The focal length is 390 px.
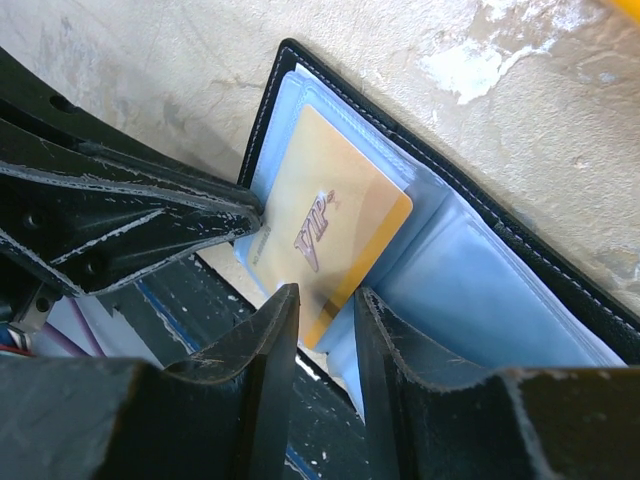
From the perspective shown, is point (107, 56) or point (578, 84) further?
point (107, 56)

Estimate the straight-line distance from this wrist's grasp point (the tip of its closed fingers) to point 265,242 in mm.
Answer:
39

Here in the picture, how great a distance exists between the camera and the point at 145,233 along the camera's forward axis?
16.0 centimetres

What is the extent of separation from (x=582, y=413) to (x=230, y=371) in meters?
0.055

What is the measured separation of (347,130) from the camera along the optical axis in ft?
0.413

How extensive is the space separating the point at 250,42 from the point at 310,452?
0.650 ft

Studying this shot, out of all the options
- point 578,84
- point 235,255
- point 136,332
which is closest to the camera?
point 578,84

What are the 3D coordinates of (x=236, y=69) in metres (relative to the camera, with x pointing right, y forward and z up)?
(-0.040, 0.171, 0.077)

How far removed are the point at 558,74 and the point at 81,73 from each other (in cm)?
29.6

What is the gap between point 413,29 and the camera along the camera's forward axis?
118mm

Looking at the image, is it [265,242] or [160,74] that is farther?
[160,74]

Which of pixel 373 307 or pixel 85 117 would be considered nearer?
pixel 373 307

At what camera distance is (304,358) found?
192 mm

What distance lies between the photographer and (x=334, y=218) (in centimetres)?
13.7

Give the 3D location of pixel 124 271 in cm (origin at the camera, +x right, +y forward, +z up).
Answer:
(-8.8, 16.8, -1.1)

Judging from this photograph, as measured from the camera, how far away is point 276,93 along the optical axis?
15.4 centimetres

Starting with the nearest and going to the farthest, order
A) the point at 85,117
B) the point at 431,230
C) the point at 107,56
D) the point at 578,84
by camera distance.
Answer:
1. the point at 578,84
2. the point at 431,230
3. the point at 85,117
4. the point at 107,56

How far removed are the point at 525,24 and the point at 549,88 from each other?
1.8 cm

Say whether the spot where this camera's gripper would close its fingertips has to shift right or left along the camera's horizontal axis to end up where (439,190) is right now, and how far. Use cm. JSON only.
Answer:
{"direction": "right", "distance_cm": 3.4}

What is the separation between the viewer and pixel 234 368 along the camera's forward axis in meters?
0.072

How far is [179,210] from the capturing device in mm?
152

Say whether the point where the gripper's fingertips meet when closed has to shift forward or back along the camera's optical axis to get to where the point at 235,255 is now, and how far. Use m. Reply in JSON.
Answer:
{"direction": "forward", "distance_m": 0.049}

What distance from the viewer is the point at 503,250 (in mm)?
108

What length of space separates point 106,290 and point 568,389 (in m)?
0.181

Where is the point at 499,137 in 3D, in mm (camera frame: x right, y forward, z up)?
(49, 111, 31)

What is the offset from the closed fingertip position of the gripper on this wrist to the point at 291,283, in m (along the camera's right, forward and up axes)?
(-0.013, 0.001, 0.004)

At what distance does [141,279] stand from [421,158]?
0.236 metres
